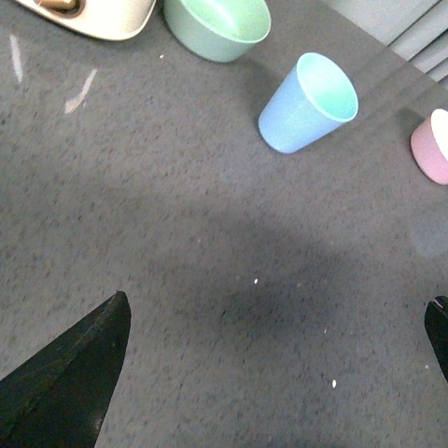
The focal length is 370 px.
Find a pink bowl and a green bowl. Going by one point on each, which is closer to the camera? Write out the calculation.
Pink bowl: at (440, 149), depth ≈ 51.9 cm
Green bowl: at (203, 33), depth ≈ 35.6 cm
Comparison: 35.6 < 51.9
Answer: green bowl
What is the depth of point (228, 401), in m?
0.27
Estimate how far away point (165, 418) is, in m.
0.25
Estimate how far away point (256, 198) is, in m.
0.36
